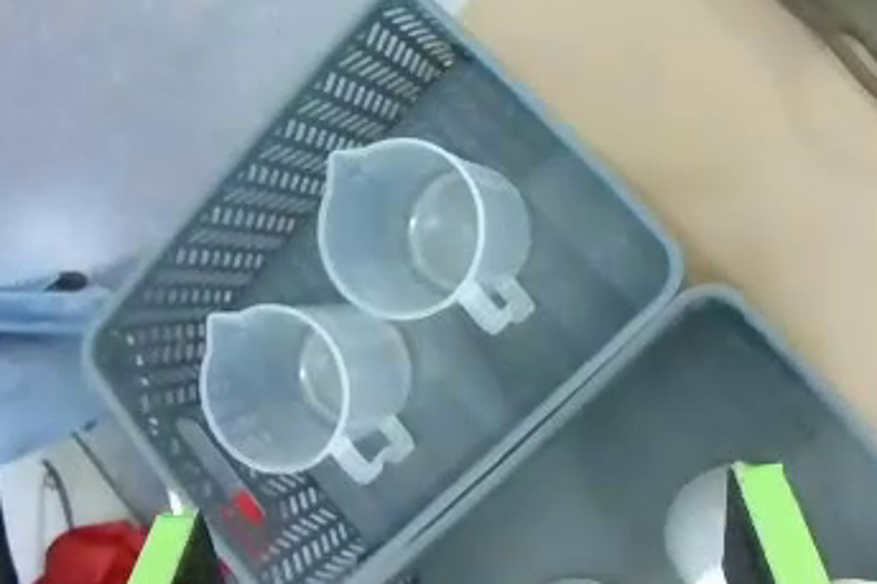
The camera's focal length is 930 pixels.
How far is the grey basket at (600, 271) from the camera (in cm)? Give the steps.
Real size ≈ 32.1 cm
Edge pixels: (189, 496), (551, 120)
Size in pixels = √((551 - 189)² + (496 - 120)²) = 522 px
Distance from the camera = focal length · real size / size in pixels = 930 · 32.1 / 522 = 57.2 cm
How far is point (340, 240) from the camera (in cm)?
51.1
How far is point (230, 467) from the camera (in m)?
0.58
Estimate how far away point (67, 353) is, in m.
1.56
